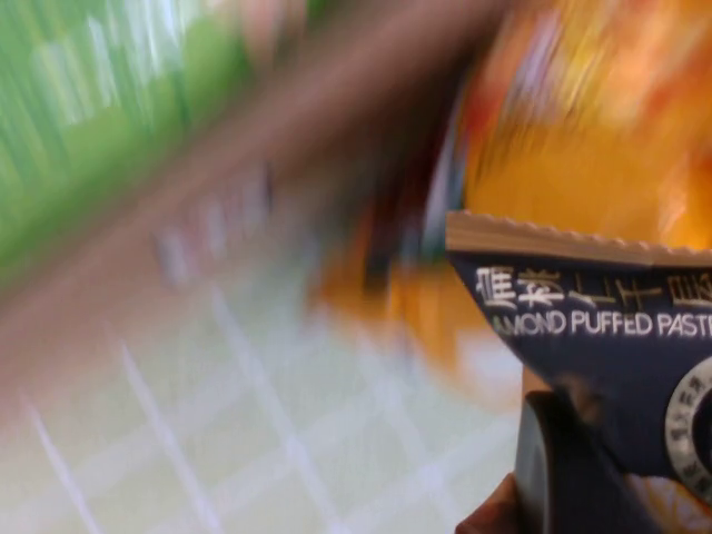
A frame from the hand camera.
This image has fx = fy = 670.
Say which is nearer to the lens: point column 199, row 495 or point column 561, row 507.
Answer:
Point column 561, row 507.
Along the viewing direction, how far away is point column 210, row 312 (mm)?
Answer:
322 millimeters.
Quick check: how far is point column 210, row 312 from point column 392, row 411 (mm)?
Answer:
98 millimeters.
